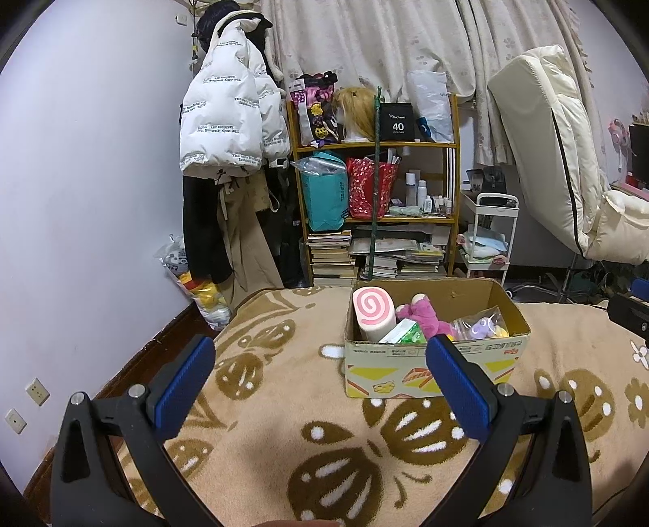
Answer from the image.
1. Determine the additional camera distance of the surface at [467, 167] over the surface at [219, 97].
44.1 cm
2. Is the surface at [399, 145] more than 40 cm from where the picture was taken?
Yes
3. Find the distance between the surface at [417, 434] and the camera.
24.5 cm
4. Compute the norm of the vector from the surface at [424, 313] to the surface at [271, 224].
98.4 cm
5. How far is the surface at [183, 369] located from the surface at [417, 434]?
29.9 cm
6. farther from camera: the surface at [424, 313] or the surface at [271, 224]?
The surface at [271, 224]
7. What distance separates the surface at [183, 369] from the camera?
7.5 cm
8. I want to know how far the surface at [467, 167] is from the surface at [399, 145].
47.8 cm
